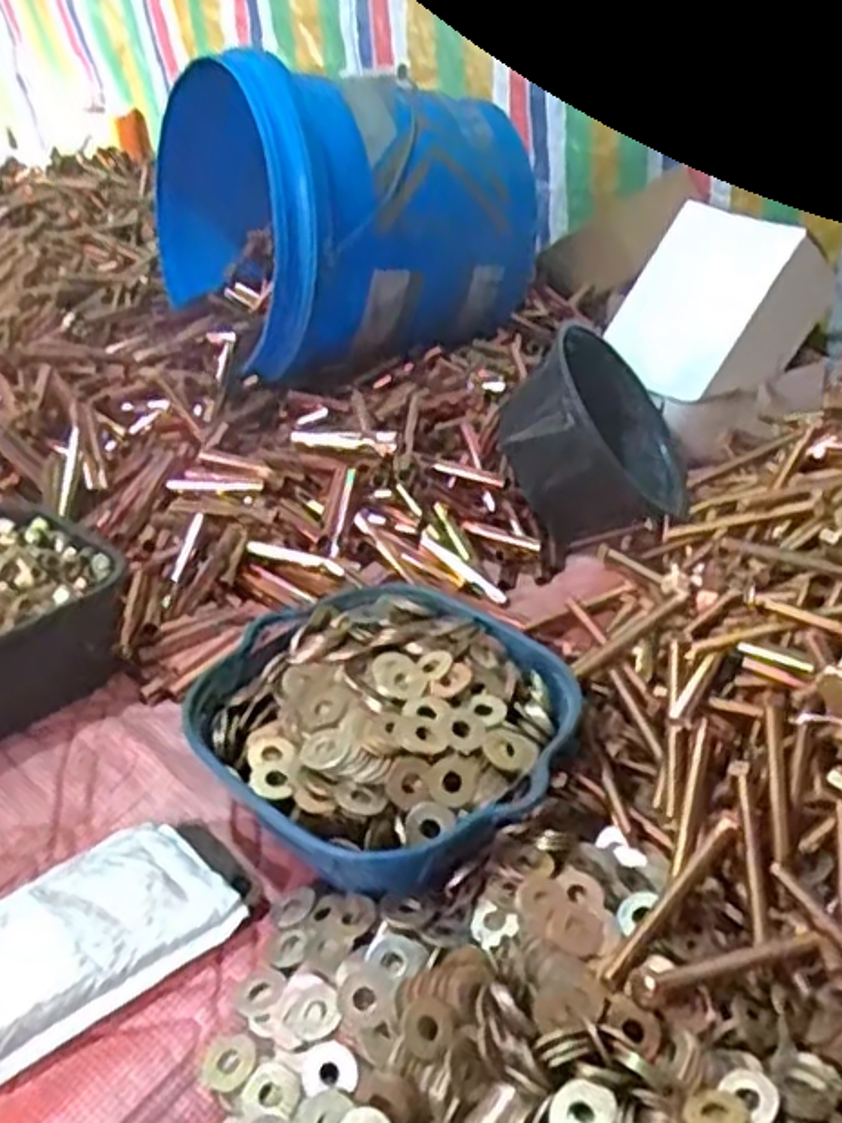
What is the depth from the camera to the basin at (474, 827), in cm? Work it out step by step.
Edge pixels: (281, 848), (508, 621)
Real size parallel to the image plane: about 17.7 cm
Size in the image = sqrt((508 - 281)^2 + (848 - 621)^2) = 321 px
Focal length: about 1050 px
Depth = focal length * real size / size in the image = 1050 * 17.7 / 321 = 57.9 cm
